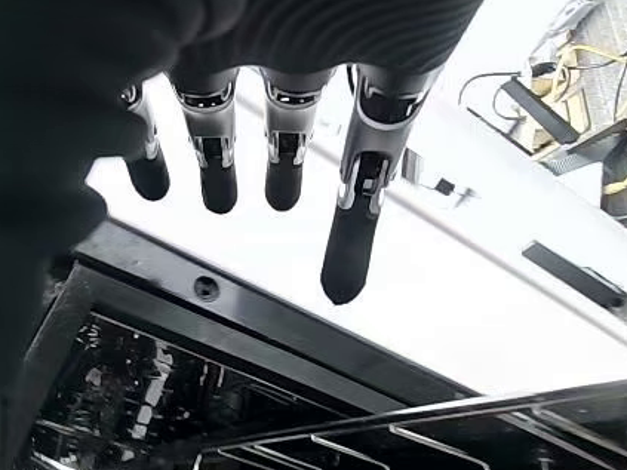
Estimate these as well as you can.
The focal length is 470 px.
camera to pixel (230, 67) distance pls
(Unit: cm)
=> 8.7 centimeters
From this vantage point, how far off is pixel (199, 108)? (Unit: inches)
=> 4.9 inches
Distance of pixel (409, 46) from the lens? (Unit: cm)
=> 8.2 centimeters
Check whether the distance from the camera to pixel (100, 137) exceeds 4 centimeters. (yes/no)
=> yes
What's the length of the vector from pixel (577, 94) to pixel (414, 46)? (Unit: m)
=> 1.058 meters
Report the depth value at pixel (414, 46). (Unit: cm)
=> 8.2 centimeters
